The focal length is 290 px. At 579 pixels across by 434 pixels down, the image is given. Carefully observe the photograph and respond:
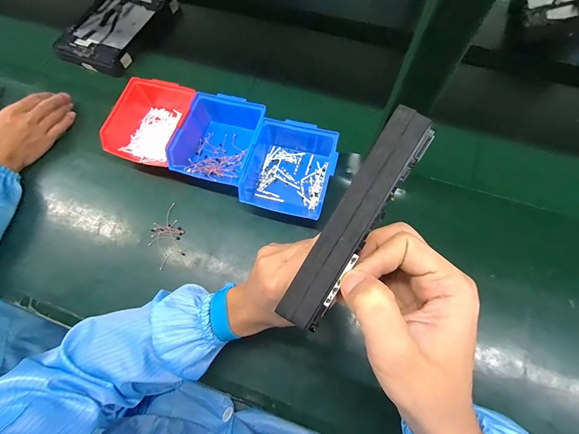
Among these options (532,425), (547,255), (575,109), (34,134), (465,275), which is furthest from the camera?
(575,109)

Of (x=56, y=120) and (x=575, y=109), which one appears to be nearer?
(x=56, y=120)

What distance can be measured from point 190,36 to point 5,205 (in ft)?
2.00

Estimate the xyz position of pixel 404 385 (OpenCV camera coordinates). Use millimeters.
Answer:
(61, 90, 152)

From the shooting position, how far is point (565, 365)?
1.197 ft

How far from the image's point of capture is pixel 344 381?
0.36 m

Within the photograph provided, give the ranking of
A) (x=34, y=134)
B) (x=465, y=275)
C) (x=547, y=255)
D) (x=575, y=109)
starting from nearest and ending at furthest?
1. (x=465, y=275)
2. (x=547, y=255)
3. (x=34, y=134)
4. (x=575, y=109)

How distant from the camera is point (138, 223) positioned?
0.45 meters

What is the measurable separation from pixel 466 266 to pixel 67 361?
52.5cm

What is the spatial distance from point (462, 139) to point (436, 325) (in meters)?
0.44

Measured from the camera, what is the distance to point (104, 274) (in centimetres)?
42.4

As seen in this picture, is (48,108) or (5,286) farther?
(48,108)

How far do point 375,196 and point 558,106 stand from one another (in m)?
1.11

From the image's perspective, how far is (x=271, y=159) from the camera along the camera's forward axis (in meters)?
0.48

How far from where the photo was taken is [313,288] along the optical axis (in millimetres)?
177

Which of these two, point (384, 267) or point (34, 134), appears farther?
point (34, 134)

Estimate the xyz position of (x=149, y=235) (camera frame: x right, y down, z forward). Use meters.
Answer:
(-0.217, 0.028, 0.443)

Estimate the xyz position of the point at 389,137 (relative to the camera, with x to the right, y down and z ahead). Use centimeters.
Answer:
(6.0, -4.7, 17.1)

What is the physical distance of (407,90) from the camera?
11.63 inches

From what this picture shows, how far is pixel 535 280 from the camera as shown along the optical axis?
0.40m

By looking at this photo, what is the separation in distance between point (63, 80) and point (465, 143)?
2.543 feet

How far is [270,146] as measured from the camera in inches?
19.16

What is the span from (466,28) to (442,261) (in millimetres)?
195
